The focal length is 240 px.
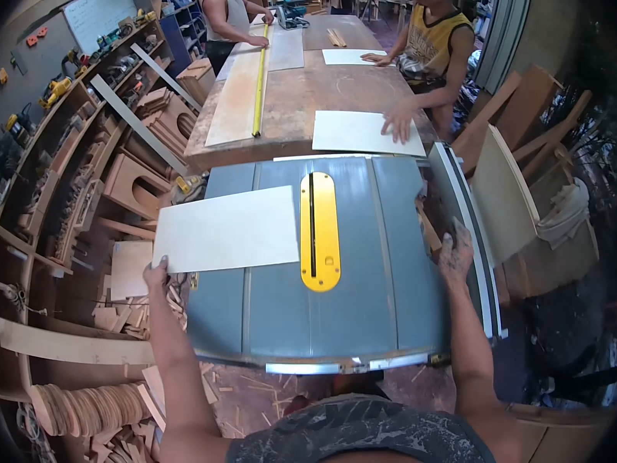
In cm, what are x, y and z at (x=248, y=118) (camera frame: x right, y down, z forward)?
(-23.5, -44.0, 83.3)

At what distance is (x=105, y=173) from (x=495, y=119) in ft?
9.647

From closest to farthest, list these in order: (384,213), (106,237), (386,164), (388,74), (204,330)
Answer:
(204,330) < (384,213) < (386,164) < (388,74) < (106,237)

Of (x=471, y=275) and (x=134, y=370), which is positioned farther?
(x=134, y=370)

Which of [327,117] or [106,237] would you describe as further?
[106,237]

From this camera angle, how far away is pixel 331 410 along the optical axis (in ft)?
0.988

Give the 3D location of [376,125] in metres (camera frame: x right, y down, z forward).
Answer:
(0.250, -0.387, 0.783)

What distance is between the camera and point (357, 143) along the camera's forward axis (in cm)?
74.1

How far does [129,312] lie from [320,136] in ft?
5.522

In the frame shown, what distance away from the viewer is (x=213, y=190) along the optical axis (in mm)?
685

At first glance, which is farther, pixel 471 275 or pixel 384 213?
pixel 384 213

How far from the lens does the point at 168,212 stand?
2.185 feet

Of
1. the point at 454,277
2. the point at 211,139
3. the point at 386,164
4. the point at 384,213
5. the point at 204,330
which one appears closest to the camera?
the point at 454,277

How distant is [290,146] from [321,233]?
1.146 feet

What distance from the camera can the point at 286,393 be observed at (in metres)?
1.157

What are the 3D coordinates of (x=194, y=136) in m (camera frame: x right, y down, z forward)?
(-0.462, -0.383, 0.833)

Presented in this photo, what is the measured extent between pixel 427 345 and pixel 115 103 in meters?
2.150

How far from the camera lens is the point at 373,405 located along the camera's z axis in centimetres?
29.4

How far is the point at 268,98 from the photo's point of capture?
2.986ft

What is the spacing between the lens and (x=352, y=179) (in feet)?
2.206

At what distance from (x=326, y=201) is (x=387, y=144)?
1.036 ft

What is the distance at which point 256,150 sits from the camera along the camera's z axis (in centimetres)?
78.8

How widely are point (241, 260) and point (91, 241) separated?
1.480 m
